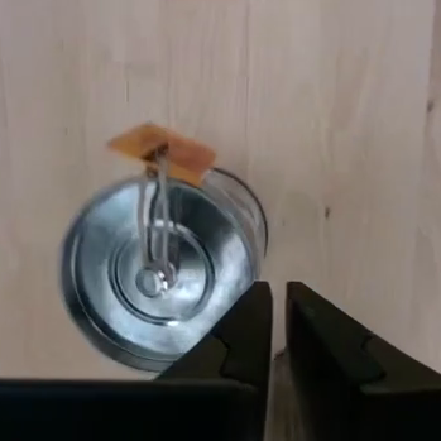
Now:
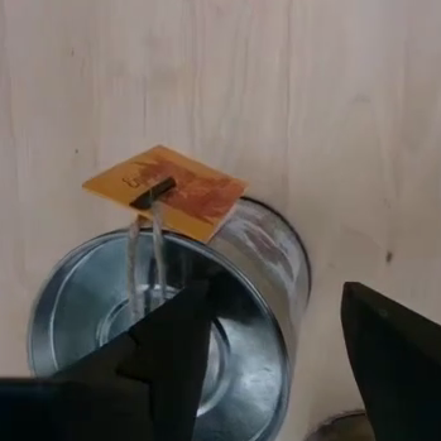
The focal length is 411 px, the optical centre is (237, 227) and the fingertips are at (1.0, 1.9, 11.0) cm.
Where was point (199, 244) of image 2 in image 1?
[195, 187]
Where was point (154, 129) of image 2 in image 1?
[136, 111]
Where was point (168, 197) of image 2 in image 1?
[165, 155]
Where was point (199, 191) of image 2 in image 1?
[185, 153]
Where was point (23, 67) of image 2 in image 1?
[17, 58]
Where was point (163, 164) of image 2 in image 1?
[154, 134]
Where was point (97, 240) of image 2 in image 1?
[112, 187]
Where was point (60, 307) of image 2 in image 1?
[82, 242]
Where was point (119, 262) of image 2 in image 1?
[131, 203]
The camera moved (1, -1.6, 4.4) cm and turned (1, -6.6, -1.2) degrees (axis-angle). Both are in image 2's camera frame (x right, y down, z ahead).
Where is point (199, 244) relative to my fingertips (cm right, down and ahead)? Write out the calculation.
Same point in image 1: (195, 187)
Lens distortion: small
Without the rotation = (195, 187) rotated by (-1, 6.6, 1.2) degrees = (243, 194)
Parallax in y = 194 - 244 = -50 px
Pixels from centre = 194 - 227 = -33 px
Depth = (focal length * move down - pixels from centre * move ahead) / parallax = (411 * (-1.6) - (-33) * 4.4) / (-50) = (-657.6 - (-145.2)) / (-50) = -512.4 / (-50) = 10.2 cm
Right of the camera = (x - centre x) * depth / focal length = (199 - 237) * 10.2 / 411 = -0.9 cm
Down from the camera = (y - centre y) * depth / focal length = (244 - 227) * 10.2 / 411 = 0.4 cm
Offset = (right, down, depth) - fingertips = (-0.9, 0.4, 10.2) - (1.0, 1.9, 11.0) = (-1.9, -1.5, -0.8) cm
Between the fingers? maybe
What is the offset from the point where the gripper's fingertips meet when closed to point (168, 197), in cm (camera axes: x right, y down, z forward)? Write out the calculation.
Same point in image 1: (165, 155)
Lens distortion: small
Without the rotation = (165, 155) rotated by (-1, 6.6, 1.2) degrees = (215, 162)
Parallax in x = 215 - 168 = 47 px
Pixels from centre = 215 - 237 = -22 px
Depth = (focal length * move right - pixels from centre * move ahead) / parallax = (411 * 1 - (-22) * 4.4) / 47 = (411 - (-96.8)) / 47 = 507.8 / 47 = 10.8 cm
Right of the camera = (x - centre x) * depth / focal length = (168 - 237) * 10.8 / 411 = -1.8 cm
Down from the camera = (y - centre y) * depth / focal length = (197 - 227) * 10.8 / 411 = -0.8 cm
Offset = (right, down, depth) - fingertips = (-1.8, -0.8, 10.8) - (1.0, 1.9, 11.0) = (-2.8, -2.7, -0.2) cm
Between the fingers? no
